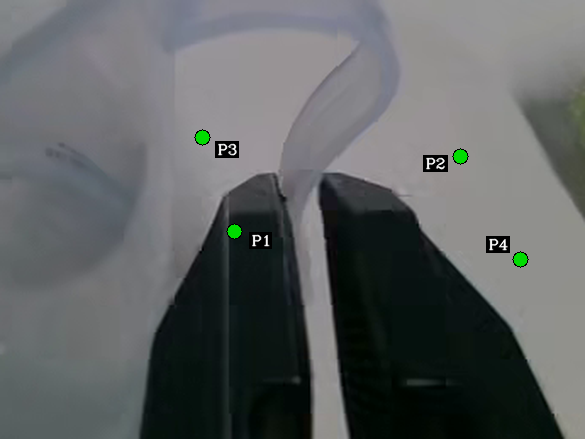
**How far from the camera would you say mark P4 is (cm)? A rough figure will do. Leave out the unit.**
17

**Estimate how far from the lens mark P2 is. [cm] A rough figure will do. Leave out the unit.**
19

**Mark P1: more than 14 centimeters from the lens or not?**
Nope.

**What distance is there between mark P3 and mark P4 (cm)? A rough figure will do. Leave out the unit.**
9

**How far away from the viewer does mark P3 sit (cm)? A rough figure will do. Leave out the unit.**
17

